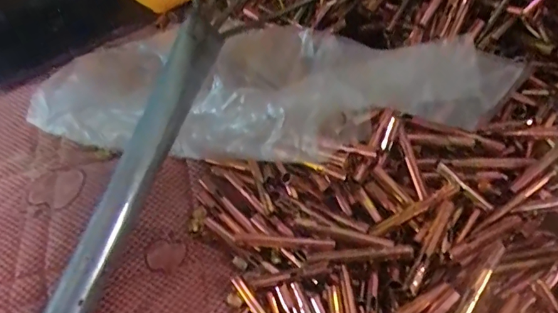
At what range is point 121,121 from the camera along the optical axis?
0.338 meters

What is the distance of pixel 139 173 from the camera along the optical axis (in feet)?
0.875

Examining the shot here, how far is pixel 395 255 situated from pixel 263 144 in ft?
0.339

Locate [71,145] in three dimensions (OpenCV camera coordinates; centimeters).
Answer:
(-14.9, -0.8, 32.7)

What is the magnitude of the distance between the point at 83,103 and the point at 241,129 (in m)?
0.127

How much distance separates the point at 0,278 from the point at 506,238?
11.75 inches

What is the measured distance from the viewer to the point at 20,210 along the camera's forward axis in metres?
0.299

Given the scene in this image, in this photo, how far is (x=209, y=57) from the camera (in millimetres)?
327

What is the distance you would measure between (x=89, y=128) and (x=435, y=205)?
0.798 feet

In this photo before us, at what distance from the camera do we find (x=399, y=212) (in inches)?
10.67

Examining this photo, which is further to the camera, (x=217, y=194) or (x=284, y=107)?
(x=217, y=194)

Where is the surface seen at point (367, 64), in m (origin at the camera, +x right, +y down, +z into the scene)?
(0.060, -0.063, 0.310)

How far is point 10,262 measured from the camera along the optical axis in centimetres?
27.6

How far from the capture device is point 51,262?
0.902ft

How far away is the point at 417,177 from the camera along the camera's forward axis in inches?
10.96

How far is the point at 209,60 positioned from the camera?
0.328 meters

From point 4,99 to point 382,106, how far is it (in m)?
0.284

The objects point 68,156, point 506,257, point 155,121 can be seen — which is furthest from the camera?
point 68,156

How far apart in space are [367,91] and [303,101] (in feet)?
0.158

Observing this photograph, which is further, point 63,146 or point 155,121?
point 63,146

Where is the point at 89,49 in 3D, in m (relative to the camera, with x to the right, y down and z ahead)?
(-0.147, -0.083, 0.351)

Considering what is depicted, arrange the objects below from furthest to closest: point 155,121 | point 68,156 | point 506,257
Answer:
point 68,156 → point 155,121 → point 506,257
